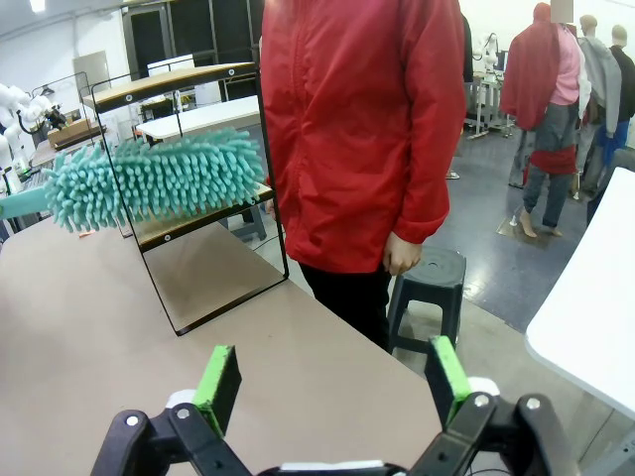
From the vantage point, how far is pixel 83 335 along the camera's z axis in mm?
493

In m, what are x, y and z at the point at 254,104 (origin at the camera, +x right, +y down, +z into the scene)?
(-0.405, -0.910, 2.132)

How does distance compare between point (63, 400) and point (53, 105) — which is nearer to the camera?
point (63, 400)

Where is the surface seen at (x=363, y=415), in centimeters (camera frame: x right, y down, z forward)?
(5.2, 19.0, 37.1)

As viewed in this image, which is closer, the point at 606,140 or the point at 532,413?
the point at 532,413

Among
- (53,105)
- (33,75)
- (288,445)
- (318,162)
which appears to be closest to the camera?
(288,445)

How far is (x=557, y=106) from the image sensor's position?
1.67 metres

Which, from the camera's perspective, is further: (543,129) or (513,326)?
(543,129)

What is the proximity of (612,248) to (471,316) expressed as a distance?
3.431ft

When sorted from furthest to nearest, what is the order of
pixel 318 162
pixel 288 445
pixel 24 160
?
pixel 24 160 > pixel 318 162 > pixel 288 445

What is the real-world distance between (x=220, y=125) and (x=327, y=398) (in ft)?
5.65

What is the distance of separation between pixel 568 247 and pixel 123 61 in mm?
6291

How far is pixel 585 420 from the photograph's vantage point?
3.205 feet

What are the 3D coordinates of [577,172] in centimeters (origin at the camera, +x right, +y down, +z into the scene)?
(225.5, -65.3, 247.0)

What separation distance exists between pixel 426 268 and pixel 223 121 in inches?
50.73

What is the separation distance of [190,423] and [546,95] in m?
2.31

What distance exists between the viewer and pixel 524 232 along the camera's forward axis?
217.8 cm

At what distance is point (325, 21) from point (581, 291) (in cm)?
64.4

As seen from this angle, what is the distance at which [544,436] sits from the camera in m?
0.07

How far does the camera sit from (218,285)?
59.9 centimetres

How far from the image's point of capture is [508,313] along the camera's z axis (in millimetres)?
1579

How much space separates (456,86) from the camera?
515 mm

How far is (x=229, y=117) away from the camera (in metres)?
1.85
